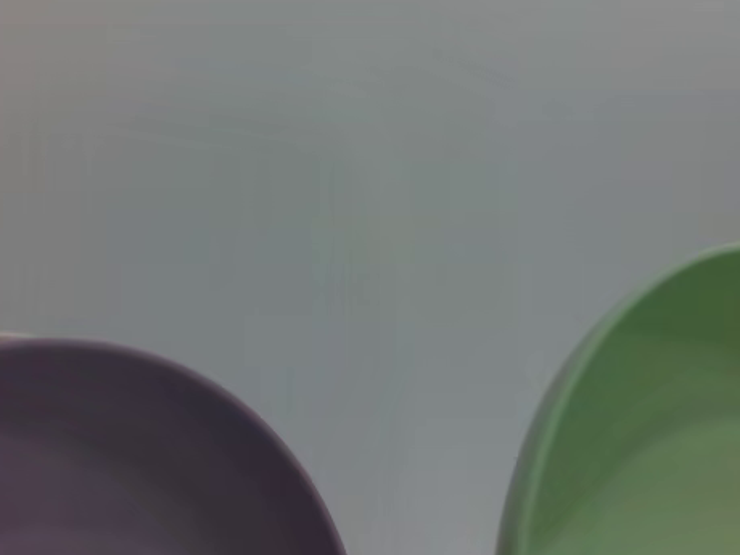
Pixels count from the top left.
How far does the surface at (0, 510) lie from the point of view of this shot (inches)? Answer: 9.7 inches
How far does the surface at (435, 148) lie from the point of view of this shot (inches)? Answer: 19.0 inches
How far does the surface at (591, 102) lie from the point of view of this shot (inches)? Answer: 20.5 inches
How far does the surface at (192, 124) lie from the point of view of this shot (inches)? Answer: 16.8 inches
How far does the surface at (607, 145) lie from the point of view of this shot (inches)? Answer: 20.8 inches
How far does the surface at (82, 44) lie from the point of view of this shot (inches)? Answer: 15.9 inches
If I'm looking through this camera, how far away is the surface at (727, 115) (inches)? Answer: 22.0 inches
